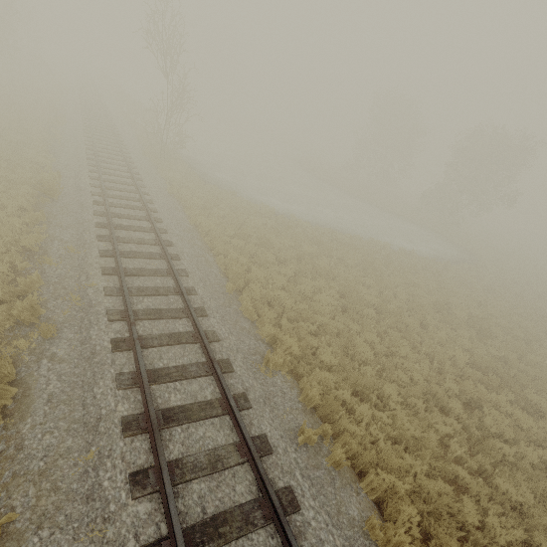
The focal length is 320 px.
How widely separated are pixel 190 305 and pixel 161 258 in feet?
9.17

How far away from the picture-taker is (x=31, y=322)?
6916 mm

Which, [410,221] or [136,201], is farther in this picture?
[410,221]

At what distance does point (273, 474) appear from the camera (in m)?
5.66

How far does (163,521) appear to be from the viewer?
4526mm

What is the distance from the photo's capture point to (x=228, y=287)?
34.1 feet

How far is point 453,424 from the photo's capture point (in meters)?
9.27

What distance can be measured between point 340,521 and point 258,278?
796 centimetres

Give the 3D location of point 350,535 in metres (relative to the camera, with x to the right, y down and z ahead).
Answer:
(1.28, 4.40, 5.41)

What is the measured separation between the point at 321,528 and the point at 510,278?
89.7 feet

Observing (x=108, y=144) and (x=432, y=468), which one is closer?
(x=432, y=468)

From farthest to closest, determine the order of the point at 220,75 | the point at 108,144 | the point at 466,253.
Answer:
the point at 220,75
the point at 466,253
the point at 108,144

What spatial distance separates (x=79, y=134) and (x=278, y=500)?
23.1 meters

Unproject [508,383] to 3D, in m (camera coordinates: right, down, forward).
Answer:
(8.41, 3.93, 11.71)

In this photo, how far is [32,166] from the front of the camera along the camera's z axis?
45.0 ft

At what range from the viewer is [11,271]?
8220 millimetres

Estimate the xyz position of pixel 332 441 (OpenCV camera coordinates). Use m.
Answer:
(1.31, 3.74, 7.16)

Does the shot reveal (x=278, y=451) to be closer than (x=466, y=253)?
Yes

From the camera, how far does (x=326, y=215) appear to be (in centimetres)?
2652

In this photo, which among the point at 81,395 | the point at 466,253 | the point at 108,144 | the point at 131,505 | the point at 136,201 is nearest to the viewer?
the point at 131,505
